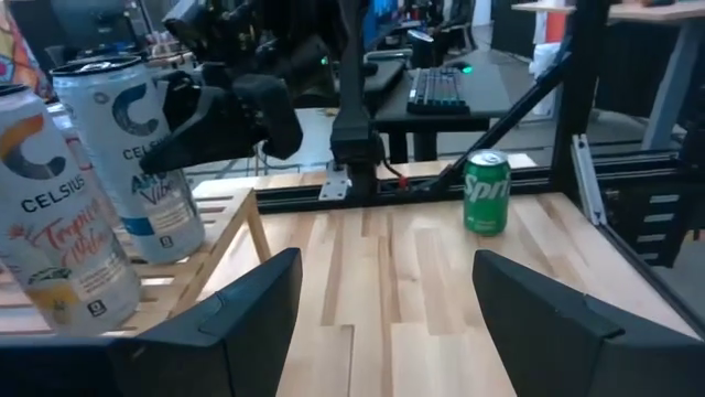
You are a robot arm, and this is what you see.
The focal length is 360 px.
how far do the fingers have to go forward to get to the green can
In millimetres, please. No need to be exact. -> 392 mm
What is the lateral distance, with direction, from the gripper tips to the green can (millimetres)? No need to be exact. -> 176 mm right
